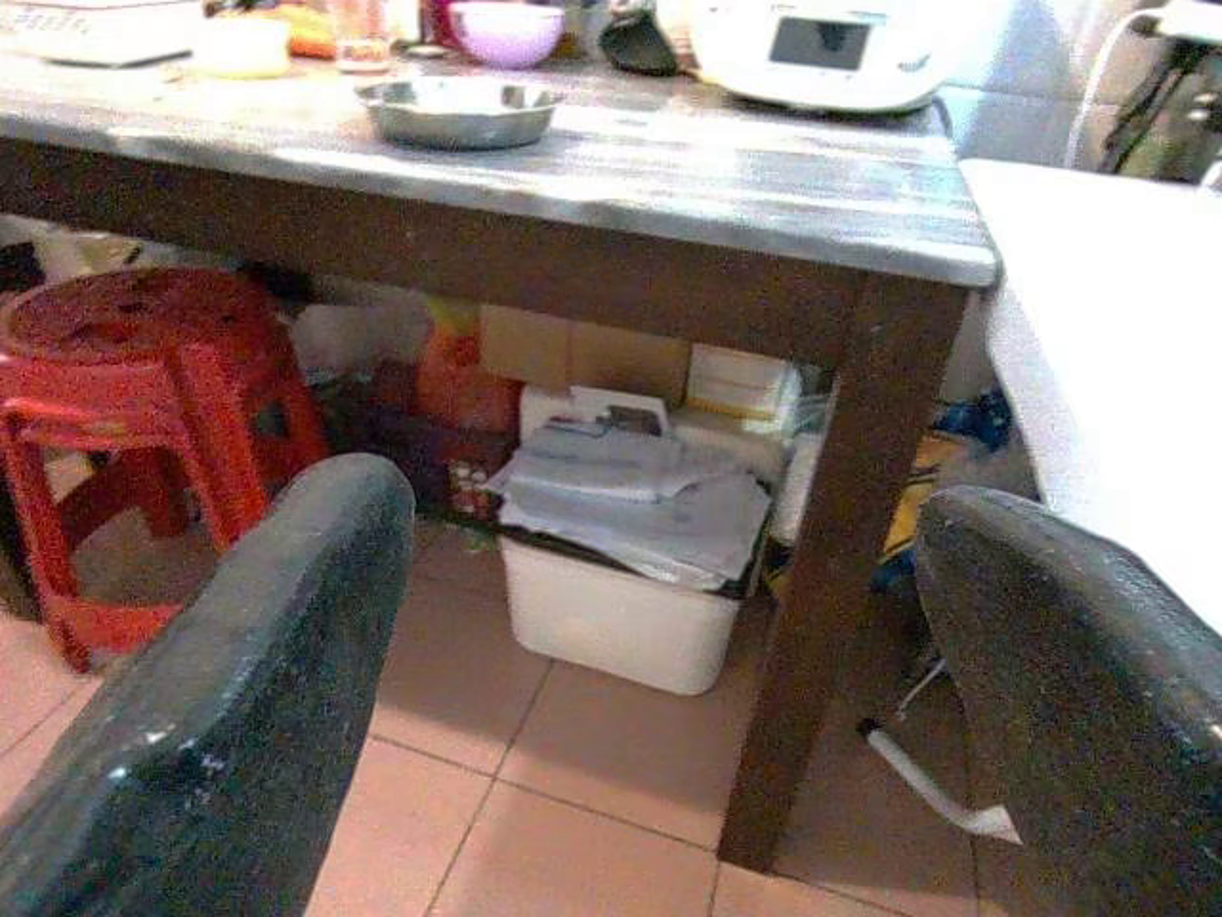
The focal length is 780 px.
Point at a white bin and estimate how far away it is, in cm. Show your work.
Position in the image: (623, 575)
Edge pixels: (506, 592), (725, 653)
Size in pixels = sqrt((725 - 506)**2 + (653 - 592)**2) = 227 px
Actual size ~ 29.6 cm
Distance from the camera = focal length * actual size / size in pixels = 780 * 29.6 / 227 = 101.7 cm
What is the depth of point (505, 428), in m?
1.208
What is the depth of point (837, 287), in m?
0.486
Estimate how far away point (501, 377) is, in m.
1.154
